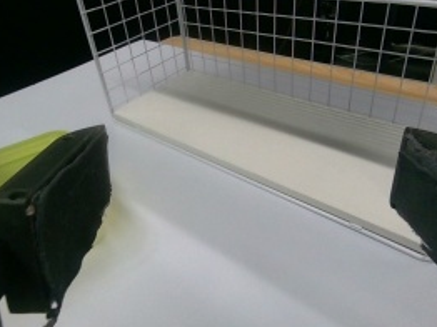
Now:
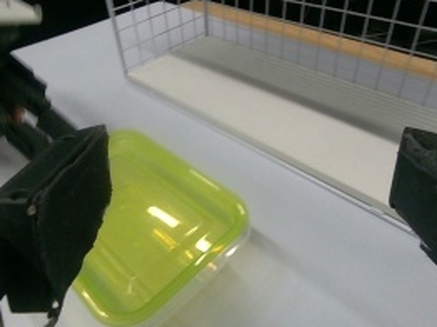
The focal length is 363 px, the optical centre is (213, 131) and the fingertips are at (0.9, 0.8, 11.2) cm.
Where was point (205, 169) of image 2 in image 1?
[192, 199]
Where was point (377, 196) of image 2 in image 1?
[357, 212]
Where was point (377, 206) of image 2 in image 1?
[358, 222]
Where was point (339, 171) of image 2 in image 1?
[319, 191]
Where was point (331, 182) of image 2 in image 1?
[312, 203]
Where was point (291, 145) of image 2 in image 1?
[272, 170]
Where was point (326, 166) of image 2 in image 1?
[306, 187]
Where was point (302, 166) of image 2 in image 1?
[283, 188]
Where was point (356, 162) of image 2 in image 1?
[334, 182]
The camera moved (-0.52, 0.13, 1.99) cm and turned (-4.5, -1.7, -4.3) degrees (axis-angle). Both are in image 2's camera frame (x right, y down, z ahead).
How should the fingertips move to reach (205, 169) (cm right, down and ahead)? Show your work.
Same point in image 1: (192, 199)
Lens distortion: small
Without the rotation = (192, 199) rotated by (4.5, 1.7, 4.3) degrees = (199, 168)
Shift in x = 199 - 205 = -6 px, too small to triangulate
Estimated depth ≈ 33.8 cm
Right of the camera = (x - centre x) * depth / focal length = (205 - 213) * 33.8 / 363 = -0.7 cm
Down from the camera = (y - centre y) * depth / focal length = (169 - 131) * 33.8 / 363 = 3.5 cm
Offset = (right, down, depth) - fingertips = (-0.7, 3.5, 33.8) - (0.9, 0.8, 11.2) = (-1.6, 2.7, 22.6) cm
Between the fingers? no
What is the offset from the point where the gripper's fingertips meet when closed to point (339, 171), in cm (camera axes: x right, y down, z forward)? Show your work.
Same point in image 1: (319, 191)
Lens distortion: small
Without the rotation = (319, 191) rotated by (4.5, 1.7, 4.3) degrees = (326, 171)
Shift in x = 326 - 339 = -13 px
Pixels from centre = 326 - 213 = 113 px
Depth = (focal length * move right - pixels from centre * move ahead) / shift = (363 * (-0.52) - 113 * 1.99) / (-13) = (-188.76 - 224.87) / (-13) = -413.63 / (-13) = 31.8 cm
Right of the camera = (x - centre x) * depth / focal length = (339 - 213) * 31.8 / 363 = 11.0 cm
Down from the camera = (y - centre y) * depth / focal length = (171 - 131) * 31.8 / 363 = 3.5 cm
Offset = (right, down, depth) - fingertips = (11.0, 3.5, 31.8) - (0.9, 0.8, 11.2) = (10.1, 2.7, 20.6) cm
Between the fingers? no
